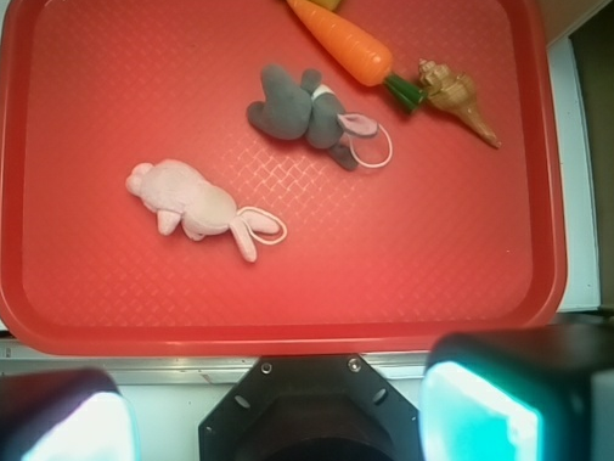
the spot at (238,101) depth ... 29.0 centimetres.
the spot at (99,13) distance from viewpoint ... 28.9 centimetres.
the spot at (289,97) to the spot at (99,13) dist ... 17.1 centimetres.
